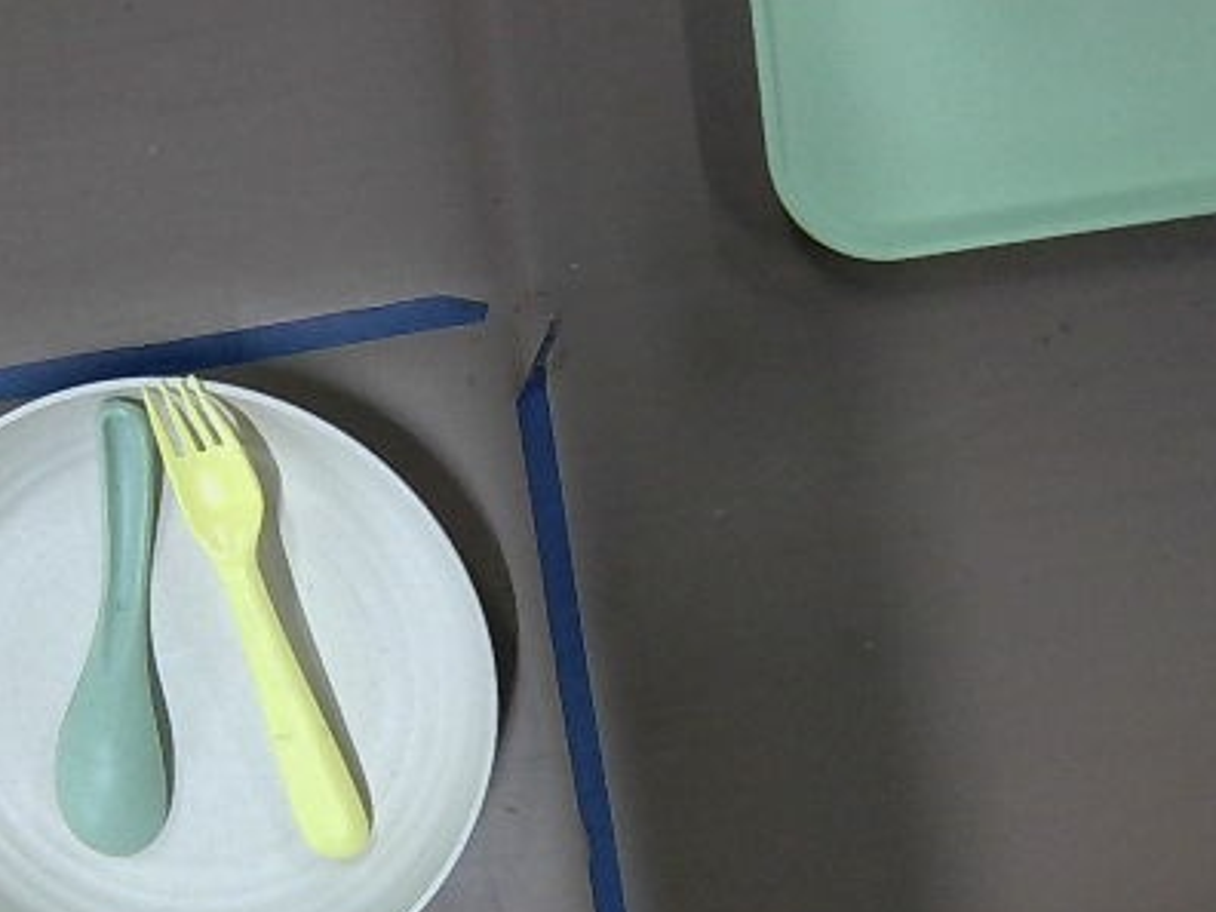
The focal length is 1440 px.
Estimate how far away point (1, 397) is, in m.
0.448
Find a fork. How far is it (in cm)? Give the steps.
Location: (204, 459)
Edges: (177, 383), (353, 854)
Size in the image = √((353 - 177)² + (854 - 383)²) = 503 px
Real size ≈ 15.7 cm
Distance = focal length × real size / size in the image = 1440 × 15.7 / 503 = 44.9 cm
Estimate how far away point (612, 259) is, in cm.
43.2
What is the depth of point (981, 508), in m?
0.443
